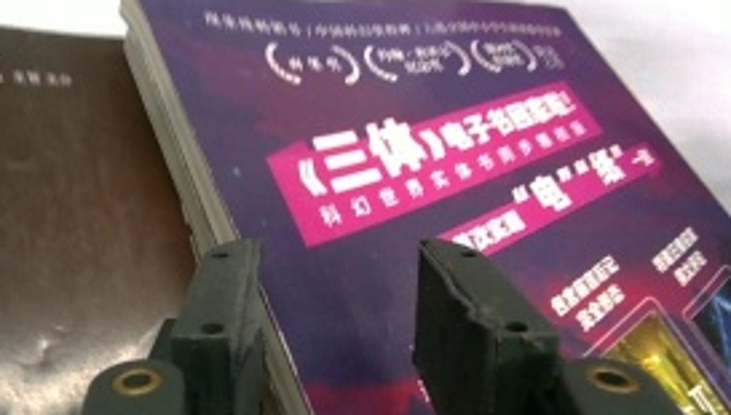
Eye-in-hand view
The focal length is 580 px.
1. Give an estimate of the distance between point (143, 319) and point (585, 113). (Unit: m) Just the number.
0.161
2. Determine whether point (95, 156) or point (365, 41) is closer to the camera.
point (95, 156)
3. Tell me whether point (143, 319) is closer to the camera than point (585, 113).
yes
4. How far away does point (277, 242) sit from the point where this was shot, in m? Just the number.
0.121
5. Need the farther of point (475, 344) and point (365, 223) from the camera.
point (365, 223)
